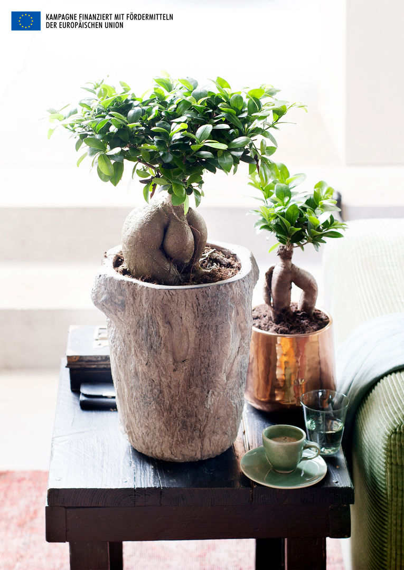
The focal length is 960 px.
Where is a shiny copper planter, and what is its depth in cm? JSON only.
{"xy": [288, 367], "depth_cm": 144.8}
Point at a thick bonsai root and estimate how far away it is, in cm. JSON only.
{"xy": [163, 241], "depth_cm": 134.9}
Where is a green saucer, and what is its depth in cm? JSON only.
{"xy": [281, 480], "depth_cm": 133.4}
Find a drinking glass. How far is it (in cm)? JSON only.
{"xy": [325, 418], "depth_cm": 139.2}
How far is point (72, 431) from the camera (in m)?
1.449
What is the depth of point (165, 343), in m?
1.304
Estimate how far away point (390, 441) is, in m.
1.306
